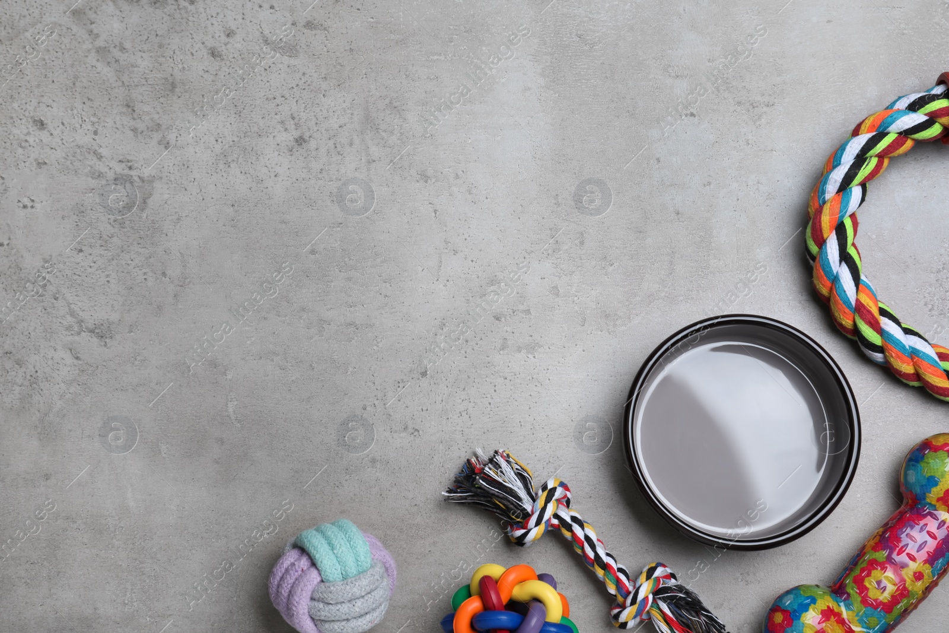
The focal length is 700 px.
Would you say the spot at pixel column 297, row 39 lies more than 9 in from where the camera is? yes
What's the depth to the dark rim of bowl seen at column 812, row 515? 15.5 in, roughly.
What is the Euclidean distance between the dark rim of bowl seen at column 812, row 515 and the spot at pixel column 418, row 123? The distance is about 13.2 in.
